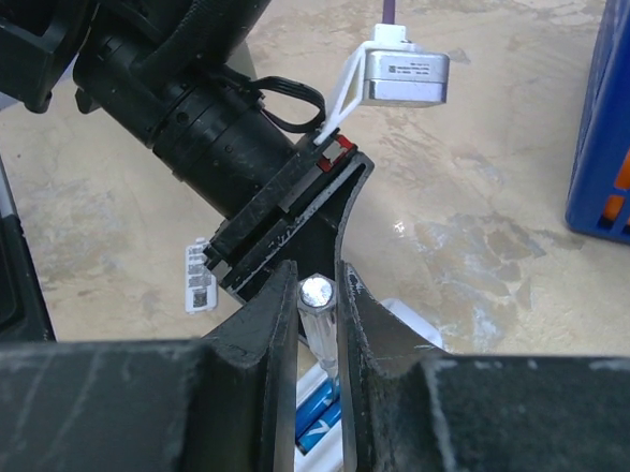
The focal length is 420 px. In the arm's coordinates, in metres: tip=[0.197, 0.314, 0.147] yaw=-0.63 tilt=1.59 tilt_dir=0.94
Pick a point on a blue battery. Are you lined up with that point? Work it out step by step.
Blue battery: at (331, 415)
Where the gripper would land if it went straight down: (360, 397)
Offset right in the image: about -0.014 m
Offset up in the image: about -0.015 m
Image right, in the arm's axes = (cos(yaw), sin(yaw)) = (cos(-0.63), sin(-0.63)) = (0.808, -0.589)
Image up, in the arm's axes = (-sin(yaw), cos(yaw)) = (0.589, 0.808)
Move = offset right * image right + offset up * image up = -0.014 * (0.808, -0.589) + (-0.015) * (0.589, 0.808) = (-0.020, -0.004) m
New position = tip + move = (0.197, 0.314) + (-0.020, -0.004) = (0.177, 0.310) m
Distance to move = sqrt((-0.020)^2 + (-0.004)^2) = 0.02040 m
Lined up (within 0.02 m)? 0.02040 >= 0.02, so no
